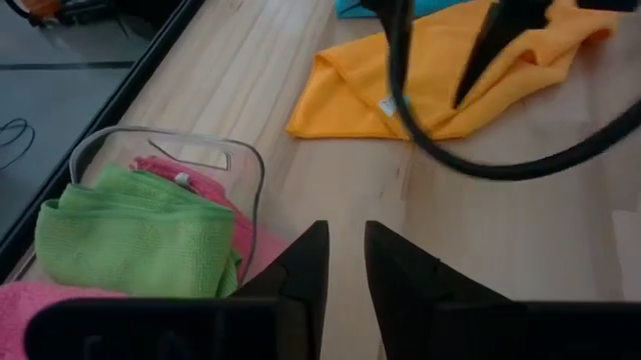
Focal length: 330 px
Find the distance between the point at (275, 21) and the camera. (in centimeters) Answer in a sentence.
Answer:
Seen from the camera, the point at (275, 21) lies at a depth of 44.8 centimeters.
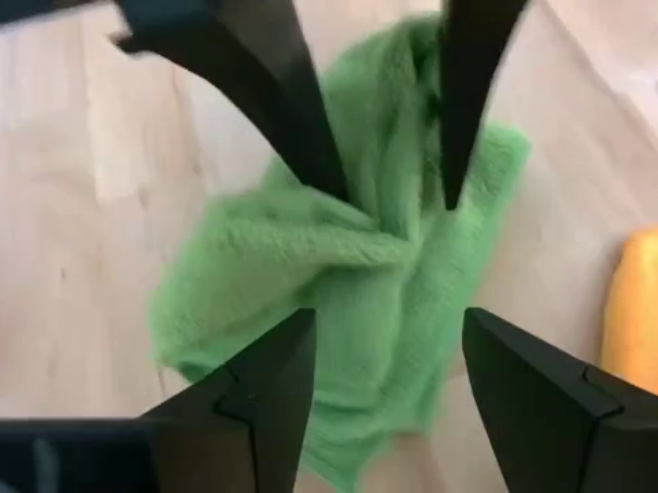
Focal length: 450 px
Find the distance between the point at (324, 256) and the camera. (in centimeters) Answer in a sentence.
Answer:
Seen from the camera, the point at (324, 256) lies at a depth of 11.0 centimeters.
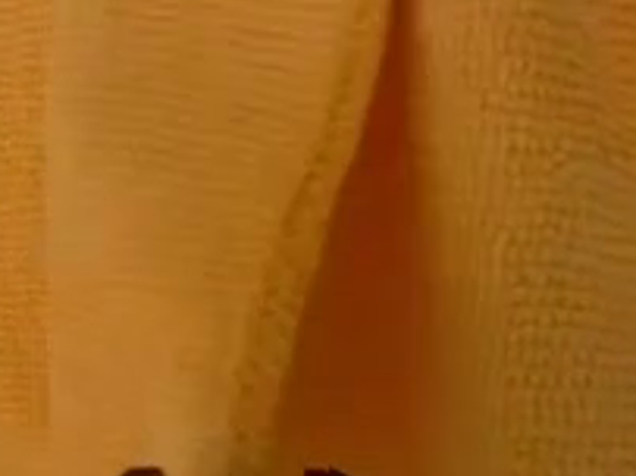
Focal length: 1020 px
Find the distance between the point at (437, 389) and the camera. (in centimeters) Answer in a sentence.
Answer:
Seen from the camera, the point at (437, 389) lies at a depth of 12.4 centimeters.
